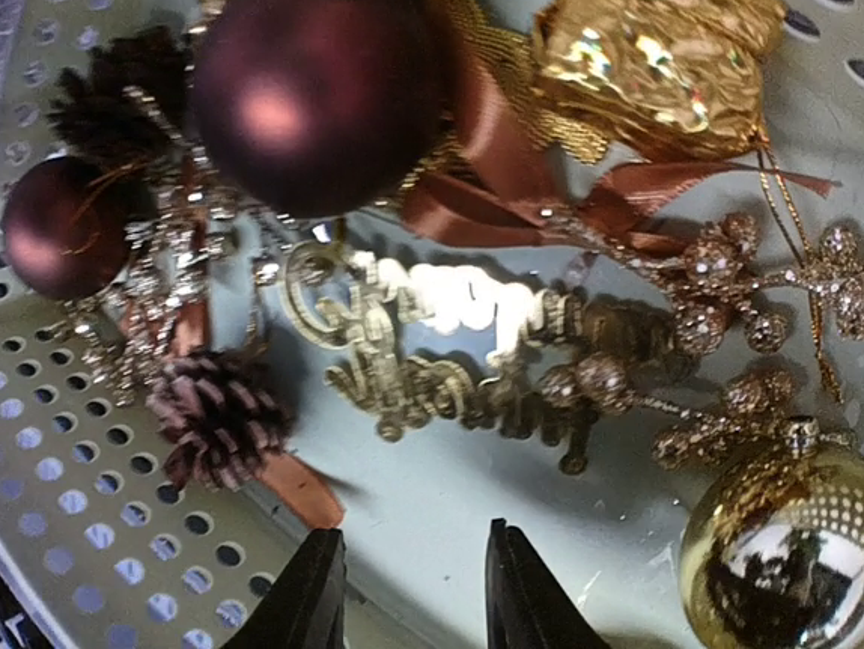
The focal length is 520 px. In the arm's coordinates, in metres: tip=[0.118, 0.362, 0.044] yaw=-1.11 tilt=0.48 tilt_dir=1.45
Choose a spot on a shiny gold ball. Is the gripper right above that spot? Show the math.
Shiny gold ball: pixel (797, 539)
Spot straight below the gripper: (469, 473)
Error right in the picture ≈ 0.071 m
Error up in the picture ≈ 0.013 m, ignoring height (the point only appears below the landing spot because of the viewpoint)
Picture right, in the arm's axes = (cos(yaw), sin(yaw)) = (cos(-1.11), sin(-1.11)) = (0.445, -0.896)
Picture up, in the arm's axes = (-sin(yaw), cos(yaw)) = (0.896, 0.445)
Move = error right * picture right + error up * picture up = 0.071 * (0.445, -0.896) + 0.013 * (0.896, 0.445) = (0.043, -0.058) m
Goal = tip + move = (0.118, 0.362) + (0.043, -0.058) = (0.161, 0.304) m
Length of the move = sqrt(0.043^2 + (-0.058)^2) = 0.072 m
Lined up (within 0.02 m)? 0.072 >= 0.02, so no
